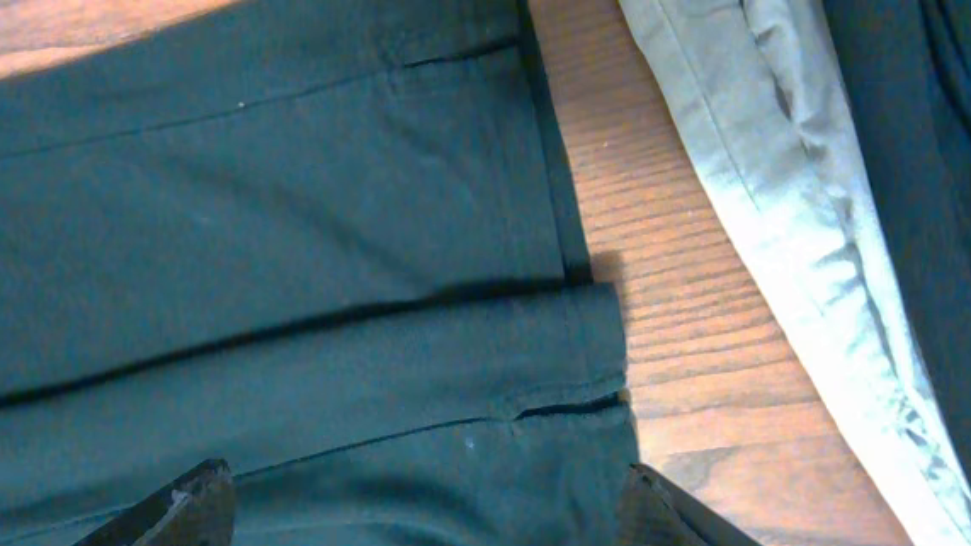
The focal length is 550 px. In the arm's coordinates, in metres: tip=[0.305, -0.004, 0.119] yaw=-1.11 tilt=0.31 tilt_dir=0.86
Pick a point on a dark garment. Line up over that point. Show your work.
Dark garment: pixel (905, 41)
Where the gripper would land: (467, 347)
Error right in the picture ≈ 0.129 m
Error up in the picture ≈ 0.101 m
Picture right, in the arm's axes = (cos(yaw), sin(yaw)) = (cos(-1.11), sin(-1.11)) = (0.445, -0.896)
Picture up, in the arm's axes = (-sin(yaw), cos(yaw)) = (0.896, 0.445)
Move = error right × picture right + error up × picture up = 0.129 × (0.445, -0.896) + 0.101 × (0.896, 0.445) = (0.148, -0.071) m
Target = tip + move = (0.305, -0.004) + (0.148, -0.071) = (0.453, -0.075) m
Length of the move = √(0.148² + (-0.071)²) = 0.164 m
Lined up before the move (within 0.02 m)? 0.164 ≥ 0.02, so no
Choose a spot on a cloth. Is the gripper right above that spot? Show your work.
Cloth: pixel (237, 244)
Where the gripper would land: (467, 347)
Error right in the picture ≈ -0.096 m
Error up in the picture ≈ 0.040 m
Picture right, in the arm's axes = (cos(yaw), sin(yaw)) = (cos(-1.11), sin(-1.11)) = (0.445, -0.896)
Picture up, in the arm's axes = (-sin(yaw), cos(yaw)) = (0.896, 0.445)
Move = error right × picture right + error up × picture up = -0.096 × (0.445, -0.896) + 0.040 × (0.896, 0.445) = (-0.007, 0.104) m
Target = tip + move = (0.305, -0.004) + (-0.007, 0.104) = (0.298, 0.100) m
Length of the move = √((-0.007)² + 0.104²) = 0.104 m
Lined up (within 0.02 m)? 0.104 ≥ 0.02, so no
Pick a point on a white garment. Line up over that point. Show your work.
White garment: pixel (740, 56)
Where the gripper would land: (467, 347)
Error right in the picture ≈ 0.091 m
Error up in the picture ≈ 0.104 m
Picture right, in the arm's axes = (cos(yaw), sin(yaw)) = (cos(-1.11), sin(-1.11)) = (0.445, -0.896)
Picture up, in the arm's axes = (-sin(yaw), cos(yaw)) = (0.896, 0.445)
Move = error right × picture right + error up × picture up = 0.091 × (0.445, -0.896) + 0.104 × (0.896, 0.445) = (0.134, -0.035) m
Target = tip + move = (0.305, -0.004) + (0.134, -0.035) = (0.439, -0.039) m
Length of the move = √(0.134² + (-0.035)²) = 0.138 m
Lined up before the move (within 0.02 m)? 0.138 ≥ 0.02, so no
